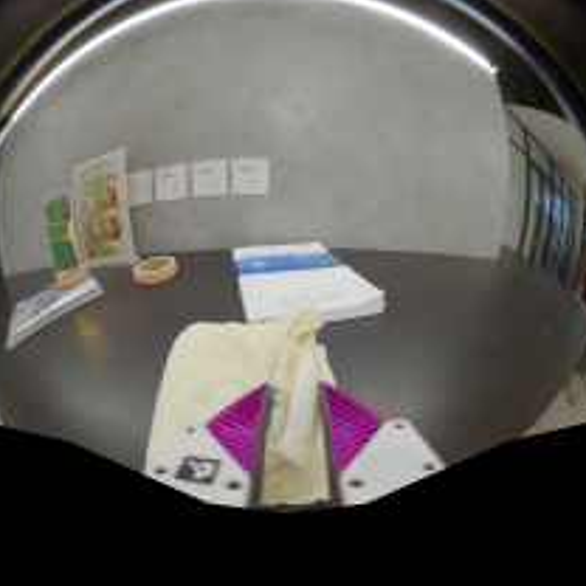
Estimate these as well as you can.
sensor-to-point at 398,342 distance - 32 cm
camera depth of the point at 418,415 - 21 cm
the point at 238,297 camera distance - 41 cm
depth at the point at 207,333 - 24 cm
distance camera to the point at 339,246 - 65 cm
